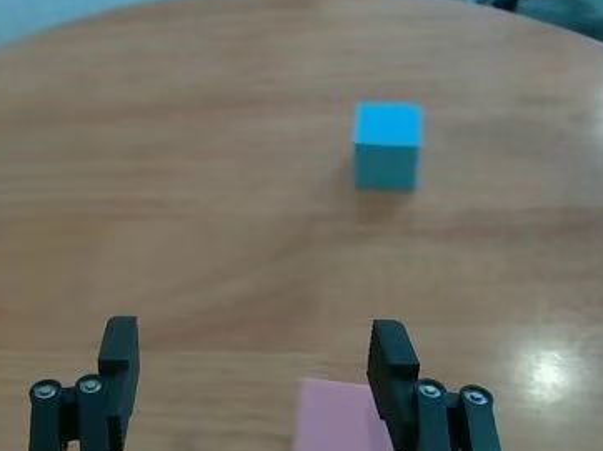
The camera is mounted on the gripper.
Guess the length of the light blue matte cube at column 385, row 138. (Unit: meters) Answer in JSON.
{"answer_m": 0.04}

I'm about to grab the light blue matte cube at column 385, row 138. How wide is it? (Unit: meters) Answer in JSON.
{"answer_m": 0.03}

